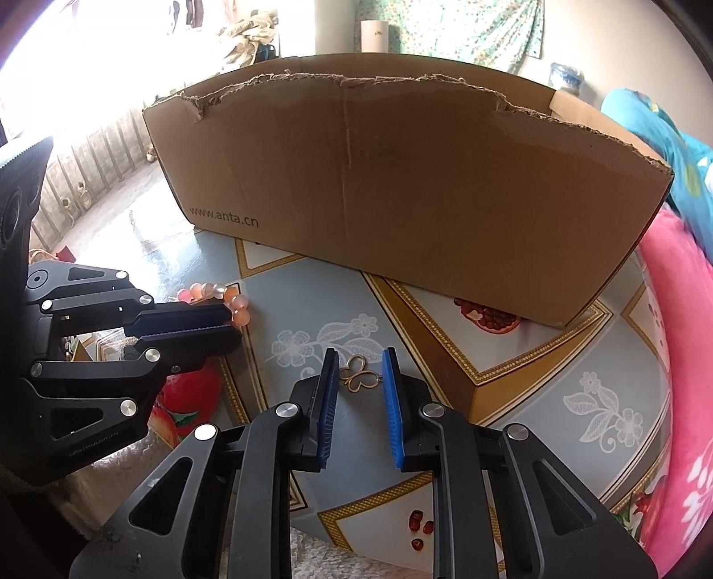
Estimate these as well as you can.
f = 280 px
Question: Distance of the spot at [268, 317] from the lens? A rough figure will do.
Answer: Approximately 17 cm.

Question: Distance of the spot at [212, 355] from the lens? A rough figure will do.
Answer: Approximately 14 cm.

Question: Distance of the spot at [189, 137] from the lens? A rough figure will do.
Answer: Approximately 13 cm.

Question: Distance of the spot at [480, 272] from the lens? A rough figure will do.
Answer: Approximately 14 cm.

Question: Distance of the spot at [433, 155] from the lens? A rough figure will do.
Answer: Approximately 10 cm.

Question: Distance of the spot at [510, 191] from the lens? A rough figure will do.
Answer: Approximately 10 cm.

